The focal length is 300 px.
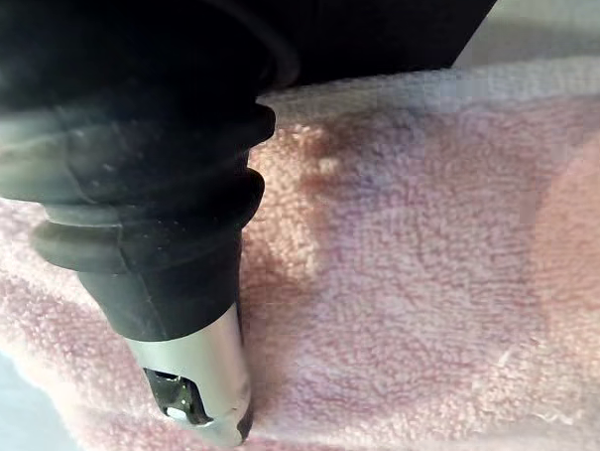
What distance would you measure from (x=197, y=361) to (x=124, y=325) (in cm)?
1.9

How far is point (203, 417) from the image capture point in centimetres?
8.3

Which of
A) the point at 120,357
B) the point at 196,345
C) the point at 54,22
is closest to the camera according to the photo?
the point at 54,22

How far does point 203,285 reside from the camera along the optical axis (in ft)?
0.199

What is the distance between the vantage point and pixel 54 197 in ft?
0.197

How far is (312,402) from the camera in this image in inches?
4.15

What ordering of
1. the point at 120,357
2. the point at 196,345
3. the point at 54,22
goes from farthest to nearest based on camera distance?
the point at 120,357 → the point at 196,345 → the point at 54,22

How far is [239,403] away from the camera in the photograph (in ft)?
0.292

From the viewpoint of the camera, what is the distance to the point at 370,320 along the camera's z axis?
95 millimetres

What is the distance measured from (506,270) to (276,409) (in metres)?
0.085

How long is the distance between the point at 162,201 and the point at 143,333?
3.0cm

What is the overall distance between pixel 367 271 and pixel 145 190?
0.064 metres

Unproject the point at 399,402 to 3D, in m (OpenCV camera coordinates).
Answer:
(0.036, 0.063, 0.108)

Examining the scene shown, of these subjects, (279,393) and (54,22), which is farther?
(279,393)

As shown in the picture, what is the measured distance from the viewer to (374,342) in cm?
9.5

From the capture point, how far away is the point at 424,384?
9.7cm

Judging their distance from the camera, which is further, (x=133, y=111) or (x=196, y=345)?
(x=196, y=345)

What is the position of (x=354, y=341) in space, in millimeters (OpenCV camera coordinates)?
(18, 37, 96)

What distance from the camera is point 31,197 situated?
0.205 ft

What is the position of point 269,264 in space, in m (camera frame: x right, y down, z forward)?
(-0.009, 0.012, 0.094)
